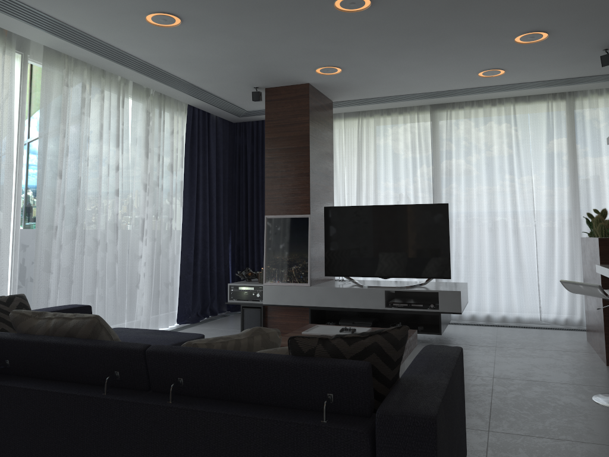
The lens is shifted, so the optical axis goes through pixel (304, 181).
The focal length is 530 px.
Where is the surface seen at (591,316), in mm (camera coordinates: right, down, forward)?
(2513, 1184, 4601)

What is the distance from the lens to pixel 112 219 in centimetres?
500

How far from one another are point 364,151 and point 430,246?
206 centimetres

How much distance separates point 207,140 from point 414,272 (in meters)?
3.17

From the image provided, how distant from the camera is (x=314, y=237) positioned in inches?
210

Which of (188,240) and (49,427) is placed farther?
(188,240)

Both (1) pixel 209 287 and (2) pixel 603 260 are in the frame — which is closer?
(2) pixel 603 260

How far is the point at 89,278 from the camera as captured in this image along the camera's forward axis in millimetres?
4714

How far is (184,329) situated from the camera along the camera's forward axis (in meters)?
5.64

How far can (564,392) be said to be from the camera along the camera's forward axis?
333cm

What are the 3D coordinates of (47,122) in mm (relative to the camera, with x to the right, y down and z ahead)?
(-2117, -489, 4334)

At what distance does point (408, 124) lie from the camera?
21.4ft

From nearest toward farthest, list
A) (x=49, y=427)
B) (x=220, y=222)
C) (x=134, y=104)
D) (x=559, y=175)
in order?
(x=49, y=427)
(x=134, y=104)
(x=559, y=175)
(x=220, y=222)

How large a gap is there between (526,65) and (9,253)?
184 inches

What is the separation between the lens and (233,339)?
1.98 metres

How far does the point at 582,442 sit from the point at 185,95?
4776 mm

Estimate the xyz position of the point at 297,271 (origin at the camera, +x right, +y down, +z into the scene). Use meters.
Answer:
(-0.07, 0.89, 5.20)

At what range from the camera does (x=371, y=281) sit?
5605 mm

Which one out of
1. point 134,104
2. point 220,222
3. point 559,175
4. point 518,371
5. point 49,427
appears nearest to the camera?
point 49,427

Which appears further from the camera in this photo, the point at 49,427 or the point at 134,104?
the point at 134,104

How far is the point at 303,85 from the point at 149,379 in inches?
155

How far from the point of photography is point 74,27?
154 inches

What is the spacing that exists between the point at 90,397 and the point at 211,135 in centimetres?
504
